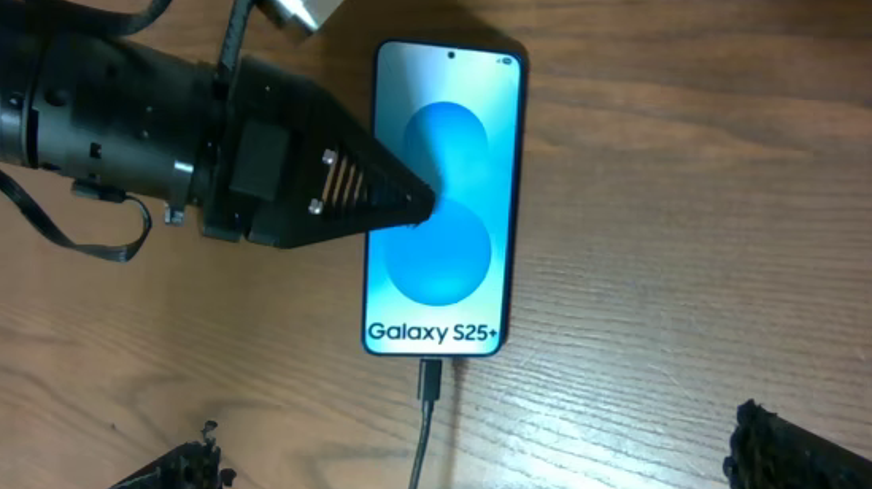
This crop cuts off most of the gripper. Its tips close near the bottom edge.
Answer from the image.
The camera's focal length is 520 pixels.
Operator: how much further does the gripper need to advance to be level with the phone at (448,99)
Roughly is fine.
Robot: 8 inches
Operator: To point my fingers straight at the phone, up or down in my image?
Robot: up
